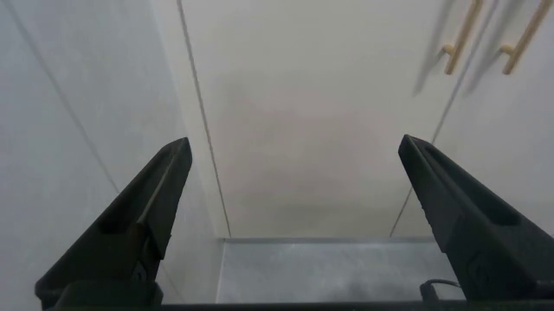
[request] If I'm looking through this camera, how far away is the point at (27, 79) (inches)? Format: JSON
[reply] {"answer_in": 6.2}
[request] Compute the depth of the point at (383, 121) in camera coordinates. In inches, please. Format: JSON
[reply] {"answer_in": 17.7}
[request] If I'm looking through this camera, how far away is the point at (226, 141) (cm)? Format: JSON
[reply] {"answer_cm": 47.8}
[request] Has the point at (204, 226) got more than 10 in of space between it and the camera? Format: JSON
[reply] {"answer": true}
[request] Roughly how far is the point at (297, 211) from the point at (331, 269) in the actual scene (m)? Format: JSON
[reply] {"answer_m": 0.253}
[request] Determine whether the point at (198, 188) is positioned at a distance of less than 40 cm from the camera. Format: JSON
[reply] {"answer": false}
